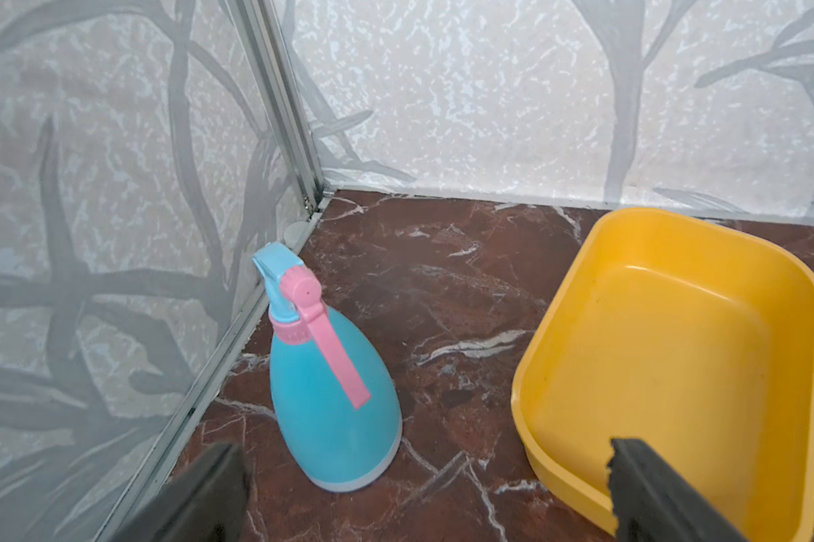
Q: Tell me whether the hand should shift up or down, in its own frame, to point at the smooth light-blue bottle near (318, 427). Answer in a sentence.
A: Move down.
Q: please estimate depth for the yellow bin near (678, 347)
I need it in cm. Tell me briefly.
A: Roughly 36.8 centimetres from the viewpoint.
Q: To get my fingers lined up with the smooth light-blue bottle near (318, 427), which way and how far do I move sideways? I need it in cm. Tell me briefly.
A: Best guess: 6.6 centimetres left.
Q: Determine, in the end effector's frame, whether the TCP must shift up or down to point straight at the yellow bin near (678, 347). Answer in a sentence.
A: Go down.
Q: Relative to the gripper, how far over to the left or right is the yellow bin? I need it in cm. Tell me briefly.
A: Just about 20.9 centimetres right.
